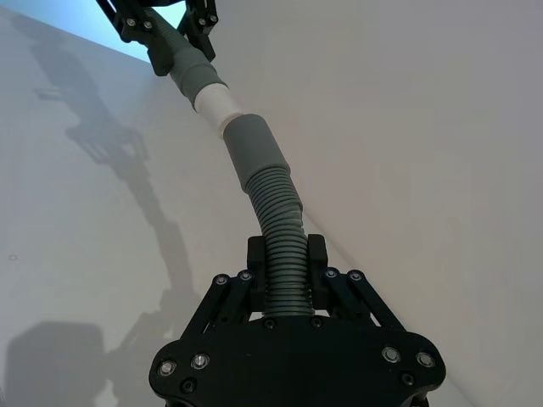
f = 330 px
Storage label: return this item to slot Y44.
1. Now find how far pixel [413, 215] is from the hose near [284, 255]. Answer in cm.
approx. 37.4 cm
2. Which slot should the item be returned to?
Slot Y44
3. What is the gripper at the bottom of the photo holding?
A grey ribbed hose
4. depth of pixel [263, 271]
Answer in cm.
approx. 15.1 cm
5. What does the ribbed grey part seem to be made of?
It seems to be made of flexible plastic.
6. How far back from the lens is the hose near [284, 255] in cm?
approx. 15.8 cm
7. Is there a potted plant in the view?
No
